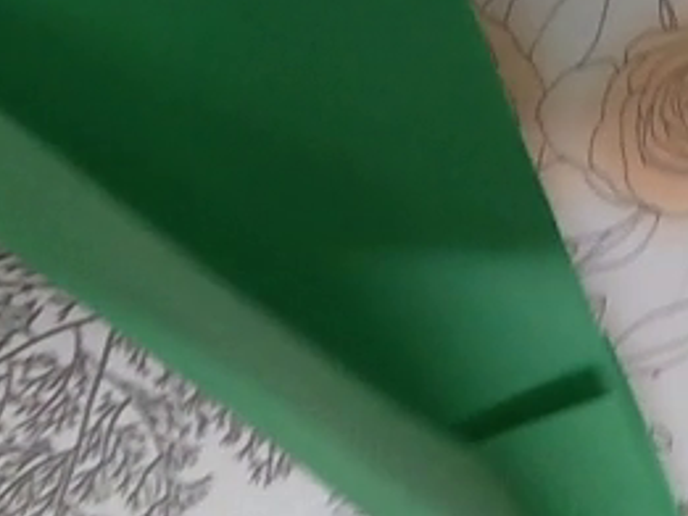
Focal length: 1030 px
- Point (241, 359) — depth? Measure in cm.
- around 13.0 centimetres
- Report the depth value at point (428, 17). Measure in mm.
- around 121 millimetres
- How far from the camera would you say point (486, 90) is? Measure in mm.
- around 125 millimetres
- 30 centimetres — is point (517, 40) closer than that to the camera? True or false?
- true
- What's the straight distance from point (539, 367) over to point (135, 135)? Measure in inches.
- around 2.4 inches
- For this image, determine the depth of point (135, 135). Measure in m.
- around 0.120 metres
